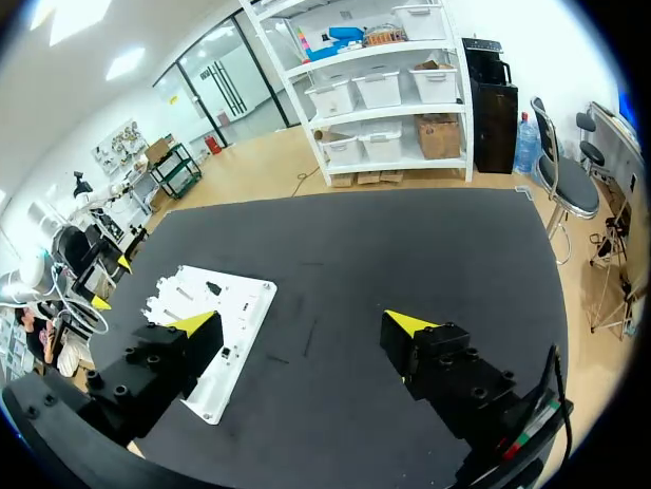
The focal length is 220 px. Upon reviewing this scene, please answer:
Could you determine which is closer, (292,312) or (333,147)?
(292,312)

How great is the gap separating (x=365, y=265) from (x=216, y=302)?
0.273m

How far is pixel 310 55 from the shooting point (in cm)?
101.1

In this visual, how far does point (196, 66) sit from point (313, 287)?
13.181 feet

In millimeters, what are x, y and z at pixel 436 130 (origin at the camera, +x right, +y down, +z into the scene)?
(717, -712, 1159)

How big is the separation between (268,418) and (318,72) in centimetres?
199.3

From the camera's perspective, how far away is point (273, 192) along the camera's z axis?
1908 mm

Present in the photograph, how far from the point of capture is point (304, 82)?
6.541 feet

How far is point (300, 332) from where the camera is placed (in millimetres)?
293

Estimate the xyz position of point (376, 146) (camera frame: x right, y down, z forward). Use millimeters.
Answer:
(346, -651, 1366)

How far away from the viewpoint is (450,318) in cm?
23.8

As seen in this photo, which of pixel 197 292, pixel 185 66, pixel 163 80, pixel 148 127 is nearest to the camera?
pixel 197 292

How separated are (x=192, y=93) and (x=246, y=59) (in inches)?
45.31

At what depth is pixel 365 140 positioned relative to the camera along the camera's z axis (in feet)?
4.469

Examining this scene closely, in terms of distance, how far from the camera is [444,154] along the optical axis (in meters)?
1.261

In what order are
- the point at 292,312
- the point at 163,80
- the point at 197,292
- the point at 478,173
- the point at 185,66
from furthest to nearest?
the point at 163,80 → the point at 185,66 → the point at 478,173 → the point at 197,292 → the point at 292,312

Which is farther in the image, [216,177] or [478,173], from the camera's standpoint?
[216,177]

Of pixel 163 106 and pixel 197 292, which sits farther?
pixel 163 106

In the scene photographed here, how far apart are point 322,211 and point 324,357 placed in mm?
279

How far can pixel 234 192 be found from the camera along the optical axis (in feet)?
7.119

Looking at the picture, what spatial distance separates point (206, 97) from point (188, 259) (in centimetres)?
371.5

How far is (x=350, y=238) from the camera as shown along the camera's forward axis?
0.376m

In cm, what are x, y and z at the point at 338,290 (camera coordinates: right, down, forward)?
(1.9, 6.7, 31.9)
